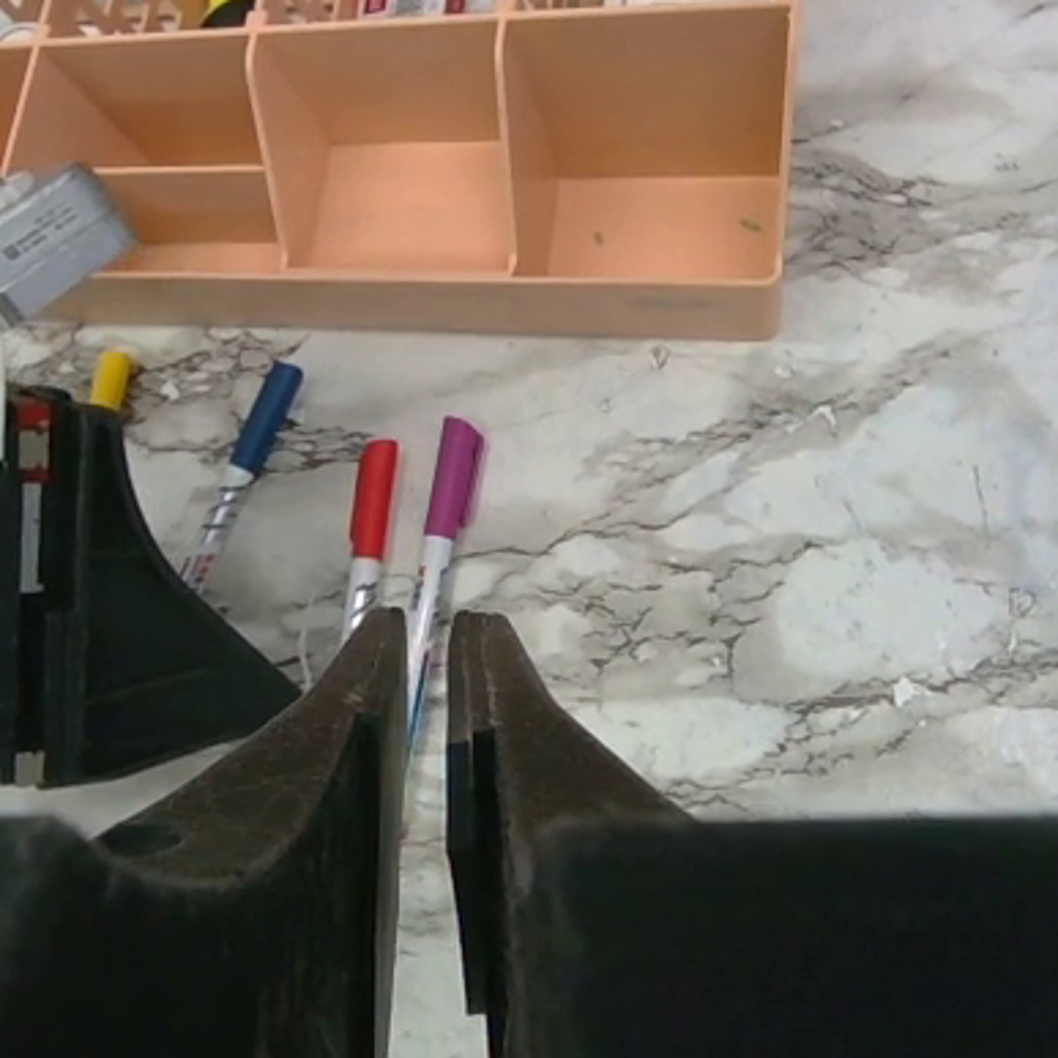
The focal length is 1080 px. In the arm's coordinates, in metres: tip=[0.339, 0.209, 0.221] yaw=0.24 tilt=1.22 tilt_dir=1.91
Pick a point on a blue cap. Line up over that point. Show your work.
Blue cap: pixel (285, 378)
Where the gripper would land: (625, 758)
Error right in the image ≈ -0.112 m
Error up in the image ≈ 0.136 m
Image right, in the arm's axes = (cos(yaw), sin(yaw)) = (cos(0.24), sin(0.24)) = (0.971, 0.238)
Image up, in the arm's axes = (-sin(yaw), cos(yaw)) = (-0.238, 0.971)
Move = error right × image right + error up × image up = -0.112 × (0.971, 0.238) + 0.136 × (-0.238, 0.971) = (-0.141, 0.105) m
New position = tip + move = (0.339, 0.209) + (-0.141, 0.105) = (0.198, 0.314) m
Length of the move = √((-0.141)² + 0.105²) = 0.176 m
Lined up before moving (within 0.02 m)? 0.176 ≥ 0.02, so no
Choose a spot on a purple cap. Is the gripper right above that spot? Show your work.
Purple cap: pixel (460, 441)
Where the gripper would land: (625, 758)
Error right in the image ≈ -0.047 m
Error up in the image ≈ 0.105 m
Image right, in the arm's axes = (cos(yaw), sin(yaw)) = (cos(0.24), sin(0.24)) = (0.971, 0.238)
Image up, in the arm's axes = (-sin(yaw), cos(yaw)) = (-0.238, 0.971)
Move = error right × image right + error up × image up = -0.047 × (0.971, 0.238) + 0.105 × (-0.238, 0.971) = (-0.071, 0.091) m
New position = tip + move = (0.339, 0.209) + (-0.071, 0.091) = (0.268, 0.300) m
Length of the move = √((-0.071)² + 0.091²) = 0.115 m
Lined up (within 0.02 m)? 0.115 ≥ 0.02, so no
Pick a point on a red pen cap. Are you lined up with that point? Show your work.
Red pen cap: pixel (370, 529)
Where the gripper would land: (625, 758)
Error right in the image ≈ -0.081 m
Error up in the image ≈ 0.077 m
Image right, in the arm's axes = (cos(yaw), sin(yaw)) = (cos(0.24), sin(0.24)) = (0.971, 0.238)
Image up, in the arm's axes = (-sin(yaw), cos(yaw)) = (-0.238, 0.971)
Move = error right × image right + error up × image up = -0.081 × (0.971, 0.238) + 0.077 × (-0.238, 0.971) = (-0.097, 0.055) m
New position = tip + move = (0.339, 0.209) + (-0.097, 0.055) = (0.242, 0.264) m
Length of the move = √((-0.097)² + 0.055²) = 0.112 m
Lined up (within 0.02 m)? 0.112 ≥ 0.02, so no
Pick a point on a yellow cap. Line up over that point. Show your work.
Yellow cap: pixel (113, 370)
Where the gripper would land: (625, 758)
Error right in the image ≈ -0.183 m
Error up in the image ≈ 0.148 m
Image right, in the arm's axes = (cos(yaw), sin(yaw)) = (cos(0.24), sin(0.24)) = (0.971, 0.238)
Image up, in the arm's axes = (-sin(yaw), cos(yaw)) = (-0.238, 0.971)
Move = error right × image right + error up × image up = -0.183 × (0.971, 0.238) + 0.148 × (-0.238, 0.971) = (-0.213, 0.100) m
New position = tip + move = (0.339, 0.209) + (-0.213, 0.100) = (0.126, 0.309) m
Length of the move = √((-0.213)² + 0.100²) = 0.235 m
Lined up before moving (within 0.02 m)? 0.235 ≥ 0.02, so no
